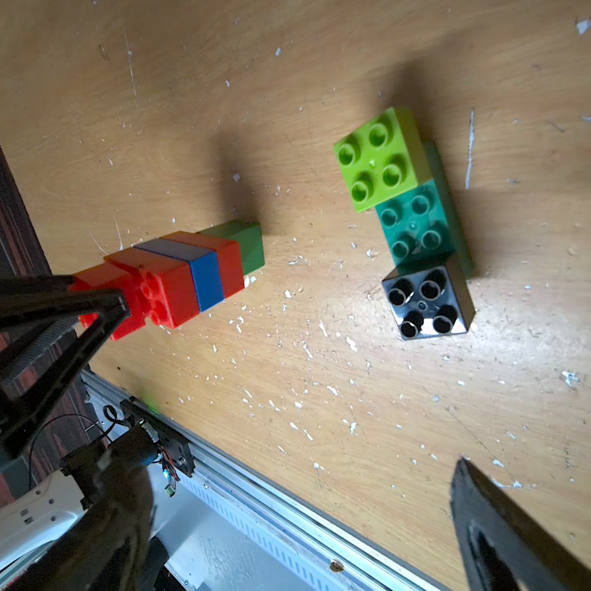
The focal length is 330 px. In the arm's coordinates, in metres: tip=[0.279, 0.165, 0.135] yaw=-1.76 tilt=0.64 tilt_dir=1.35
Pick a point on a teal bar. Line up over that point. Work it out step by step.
Teal bar: at (417, 226)
Spot straight below the gripper: (407, 338)
Gap right in the picture: about -0.010 m (as if seen from straight overhead; perspective puts the point's pixel right of the landing spot)
Gap up in the picture: about 0.046 m
Picture right, in the arm's axes = (cos(yaw), sin(yaw)) = (cos(-1.76), sin(-1.76)) = (-0.188, -0.982)
Picture up, in the arm's axes = (-sin(yaw), cos(yaw)) = (0.982, -0.188)
Move = gap right * picture right + gap up * picture up = -0.010 * (-0.188, -0.982) + 0.046 * (0.982, -0.188) = (0.047, 0.001) m
New position = tip + move = (0.279, 0.165) + (0.047, 0.001) = (0.326, 0.166) m
Length of the move = sqrt(0.047^2 + 0.001^2) = 0.047 m
Lined up already (within 0.02 m)? 0.047 >= 0.02, so no
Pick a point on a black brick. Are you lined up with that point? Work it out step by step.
Black brick: at (427, 301)
Spot straight below the gripper: (407, 338)
Gap right in the picture: about 0.005 m
Gap up in the picture: about 0.020 m
Picture right, in the arm's axes = (cos(yaw), sin(yaw)) = (cos(-1.76), sin(-1.76)) = (-0.188, -0.982)
Picture up, in the arm's axes = (-sin(yaw), cos(yaw)) = (0.982, -0.188)
Move = gap right * picture right + gap up * picture up = 0.005 * (-0.188, -0.982) + 0.020 * (0.982, -0.188) = (0.019, -0.009) m
New position = tip + move = (0.279, 0.165) + (0.019, -0.009) = (0.298, 0.156) m
Length of the move = sqrt(0.019^2 + (-0.009)^2) = 0.021 m
Lined up (within 0.02 m)? 0.021 >= 0.02, so no
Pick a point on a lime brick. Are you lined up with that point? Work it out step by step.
Lime brick: at (377, 158)
Spot straight below the gripper: (407, 338)
Gap right in the picture: about -0.025 m
Gap up in the picture: about 0.075 m
Picture right, in the arm's axes = (cos(yaw), sin(yaw)) = (cos(-1.76), sin(-1.76)) = (-0.188, -0.982)
Picture up, in the arm's axes = (-sin(yaw), cos(yaw)) = (0.982, -0.188)
Move = gap right * picture right + gap up * picture up = -0.025 * (-0.188, -0.982) + 0.075 * (0.982, -0.188) = (0.078, 0.010) m
New position = tip + move = (0.279, 0.165) + (0.078, 0.010) = (0.357, 0.175) m
Length of the move = sqrt(0.078^2 + 0.010^2) = 0.079 m
Lined up (within 0.02 m)? 0.079 >= 0.02, so no
